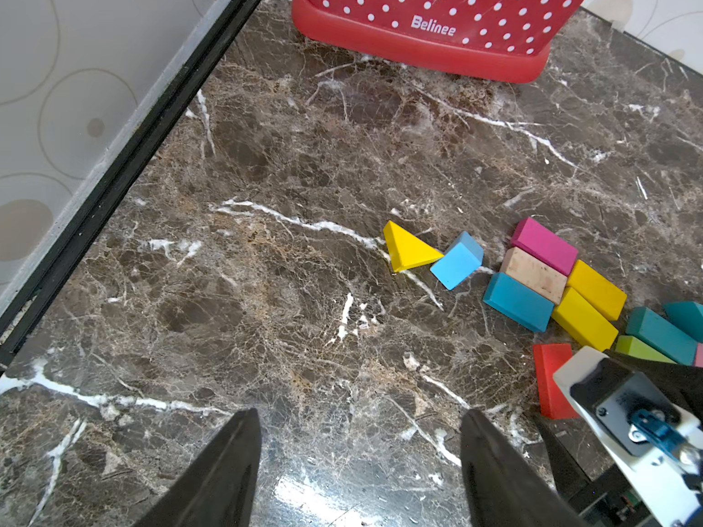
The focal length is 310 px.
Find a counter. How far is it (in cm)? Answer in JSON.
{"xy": [255, 287], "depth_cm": 27.5}
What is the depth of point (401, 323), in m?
0.285
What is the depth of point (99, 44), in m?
0.273
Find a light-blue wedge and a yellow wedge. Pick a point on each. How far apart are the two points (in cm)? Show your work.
Light-blue wedge: at (459, 261), depth ≈ 28.5 cm
Yellow wedge: at (408, 251), depth ≈ 26.9 cm
Offset across the image ≈ 5.1 cm
Depth offset = 28.5 − 26.9 = 1.6 cm
Total distance = √(offset across the image² + depth offset²) = √(5.1² + 1.6²) = 5.3 cm
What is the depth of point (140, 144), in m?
0.335
